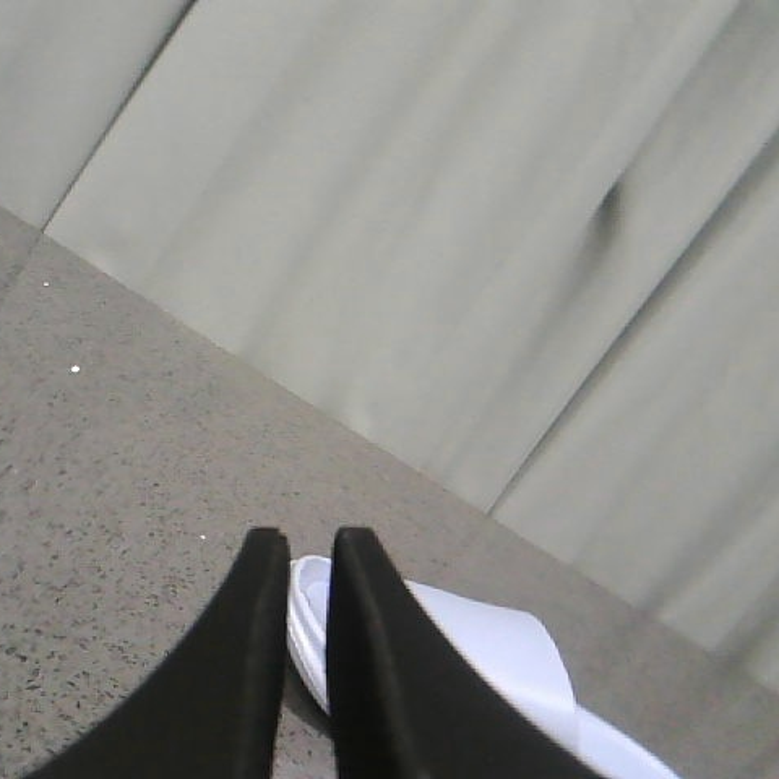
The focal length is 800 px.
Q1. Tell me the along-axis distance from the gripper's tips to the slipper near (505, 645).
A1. about 17.7 cm

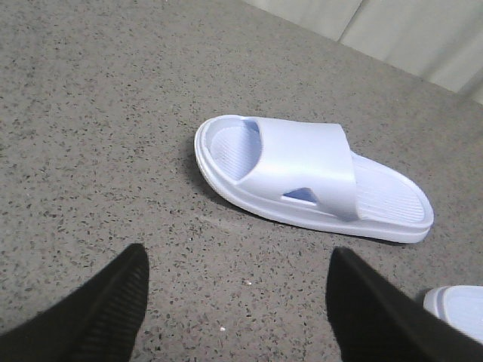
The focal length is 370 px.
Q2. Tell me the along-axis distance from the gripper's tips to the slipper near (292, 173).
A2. about 16.2 cm

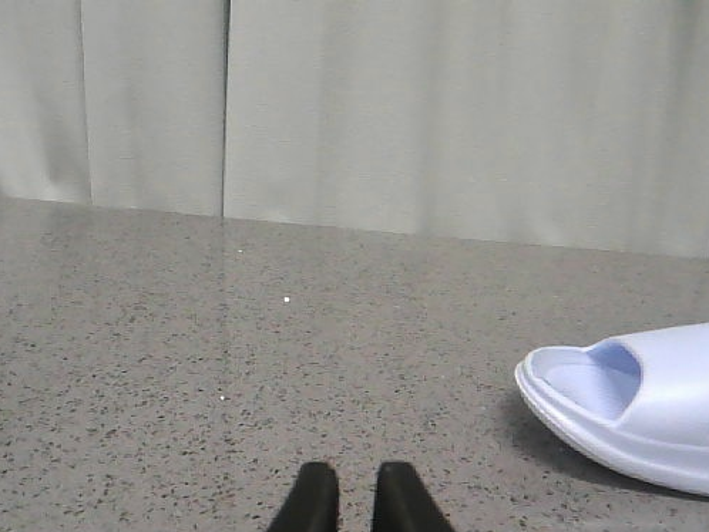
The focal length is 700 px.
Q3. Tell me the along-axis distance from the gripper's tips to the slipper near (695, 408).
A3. about 14.9 cm

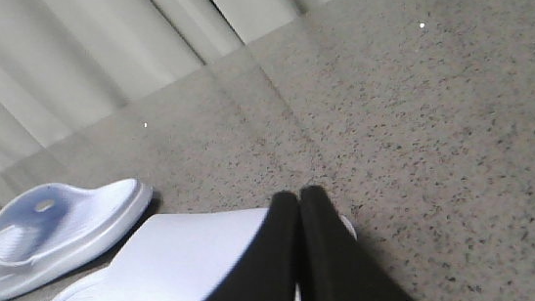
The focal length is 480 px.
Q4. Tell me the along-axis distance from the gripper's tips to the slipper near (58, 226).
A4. about 26.8 cm

